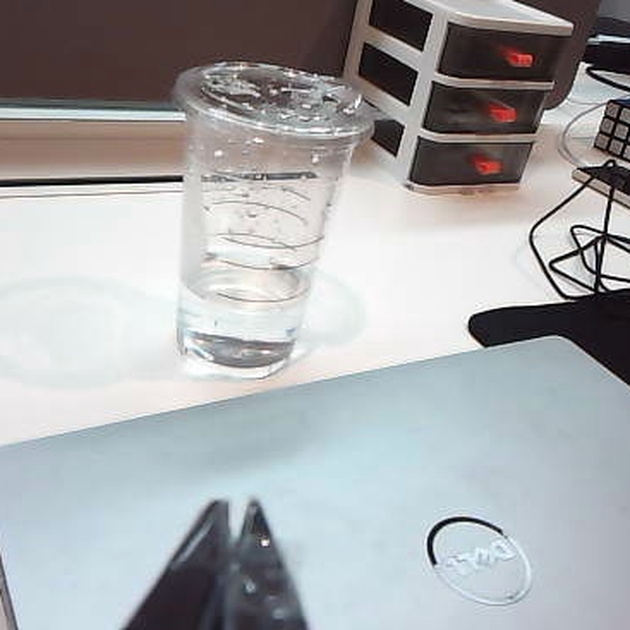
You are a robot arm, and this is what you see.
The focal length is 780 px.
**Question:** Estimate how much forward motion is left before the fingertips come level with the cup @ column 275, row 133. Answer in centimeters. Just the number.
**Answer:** 24.5

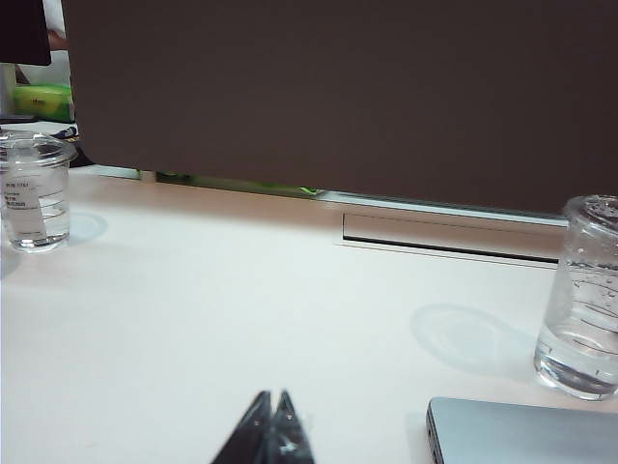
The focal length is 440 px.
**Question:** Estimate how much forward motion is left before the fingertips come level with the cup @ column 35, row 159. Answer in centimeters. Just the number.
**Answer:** 35.0

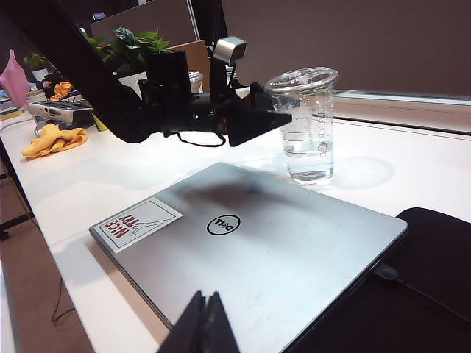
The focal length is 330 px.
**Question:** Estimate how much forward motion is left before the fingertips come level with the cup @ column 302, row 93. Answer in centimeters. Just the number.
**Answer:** 33.3

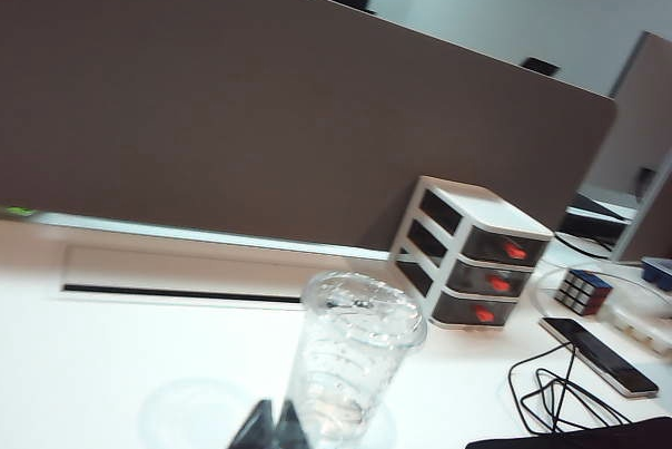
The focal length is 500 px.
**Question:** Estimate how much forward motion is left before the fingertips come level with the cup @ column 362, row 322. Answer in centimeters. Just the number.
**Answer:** 20.6

